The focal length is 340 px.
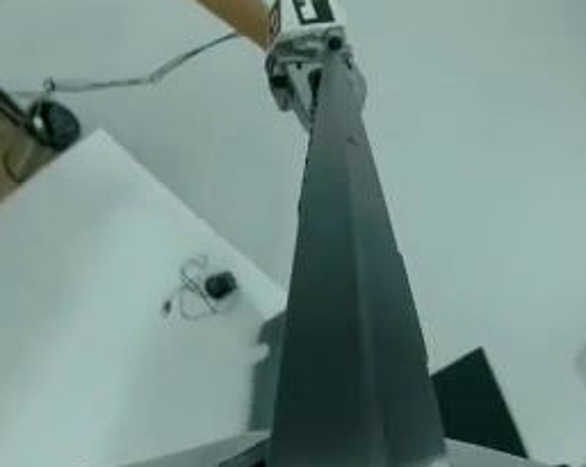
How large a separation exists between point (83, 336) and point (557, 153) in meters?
2.015

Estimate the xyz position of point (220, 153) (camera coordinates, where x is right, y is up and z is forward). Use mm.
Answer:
(-333, 361, 1563)

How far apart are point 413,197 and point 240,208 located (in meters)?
0.857

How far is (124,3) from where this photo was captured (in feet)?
3.999

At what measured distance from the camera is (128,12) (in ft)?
4.065

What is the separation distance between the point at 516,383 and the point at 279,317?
2.966 m

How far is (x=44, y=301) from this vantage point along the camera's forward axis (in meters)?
0.492

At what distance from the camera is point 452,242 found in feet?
5.811

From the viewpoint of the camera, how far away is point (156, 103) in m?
1.445

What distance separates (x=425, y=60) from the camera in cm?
129.3

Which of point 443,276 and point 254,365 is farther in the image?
point 443,276

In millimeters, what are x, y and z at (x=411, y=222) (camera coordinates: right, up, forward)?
(607, 63, 1711)

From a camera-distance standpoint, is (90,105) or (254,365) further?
(90,105)

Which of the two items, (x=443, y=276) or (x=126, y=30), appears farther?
(x=443, y=276)

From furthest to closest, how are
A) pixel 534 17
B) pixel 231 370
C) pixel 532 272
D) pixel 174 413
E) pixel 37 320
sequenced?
pixel 532 272, pixel 534 17, pixel 231 370, pixel 174 413, pixel 37 320

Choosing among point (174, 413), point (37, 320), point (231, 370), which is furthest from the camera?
point (231, 370)

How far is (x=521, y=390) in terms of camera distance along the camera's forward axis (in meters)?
2.637

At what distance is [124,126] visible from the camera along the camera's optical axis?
4.923 feet

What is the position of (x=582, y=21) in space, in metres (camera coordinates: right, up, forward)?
(1.244, 0.987, 1.100)

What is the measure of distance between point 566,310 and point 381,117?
6.816ft

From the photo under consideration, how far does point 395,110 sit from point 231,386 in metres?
1.259

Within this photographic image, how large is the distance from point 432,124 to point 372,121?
27.1cm

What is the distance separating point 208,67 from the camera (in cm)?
135.9
